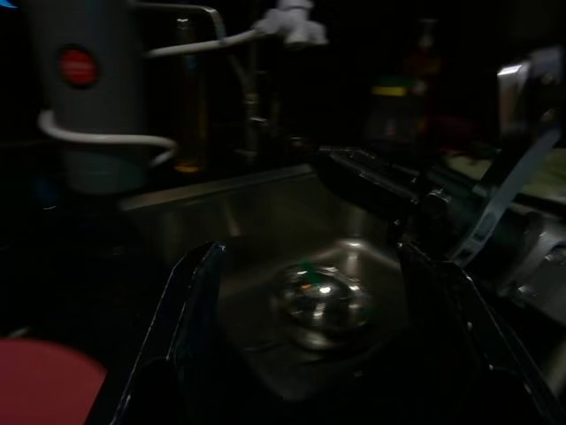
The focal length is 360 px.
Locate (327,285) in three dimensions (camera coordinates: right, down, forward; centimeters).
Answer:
(7.2, 13.0, 60.6)

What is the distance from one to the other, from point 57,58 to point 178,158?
202 millimetres

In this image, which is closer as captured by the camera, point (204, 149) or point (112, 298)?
point (112, 298)

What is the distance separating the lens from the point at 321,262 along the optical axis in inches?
28.04

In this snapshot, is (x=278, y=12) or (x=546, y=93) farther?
(x=278, y=12)

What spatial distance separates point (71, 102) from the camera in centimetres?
41.4

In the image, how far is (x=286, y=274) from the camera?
1.932 feet

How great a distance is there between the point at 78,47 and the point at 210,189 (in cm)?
25.2

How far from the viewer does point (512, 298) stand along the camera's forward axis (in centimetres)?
22.7

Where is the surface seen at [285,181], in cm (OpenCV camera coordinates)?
(0.1, -4.7, 63.7)

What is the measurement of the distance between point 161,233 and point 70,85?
8.53 inches

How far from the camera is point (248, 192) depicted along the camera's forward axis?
1.965 feet

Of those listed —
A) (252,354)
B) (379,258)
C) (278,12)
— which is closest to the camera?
(278,12)

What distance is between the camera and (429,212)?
0.221m

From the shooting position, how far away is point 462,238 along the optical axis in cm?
21.7

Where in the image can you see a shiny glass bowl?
(319, 305)

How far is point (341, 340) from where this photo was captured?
524mm

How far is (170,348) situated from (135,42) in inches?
18.11
